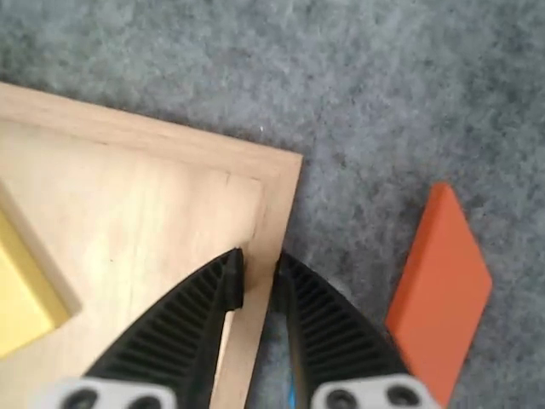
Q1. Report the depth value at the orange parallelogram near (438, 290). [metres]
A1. 0.116

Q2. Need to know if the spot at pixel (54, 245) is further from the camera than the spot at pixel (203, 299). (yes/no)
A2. yes

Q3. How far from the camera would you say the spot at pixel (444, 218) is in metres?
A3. 0.113

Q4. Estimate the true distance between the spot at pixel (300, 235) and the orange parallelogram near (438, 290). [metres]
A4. 0.045

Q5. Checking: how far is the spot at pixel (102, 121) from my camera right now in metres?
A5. 0.109

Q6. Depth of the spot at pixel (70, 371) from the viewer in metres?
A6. 0.125

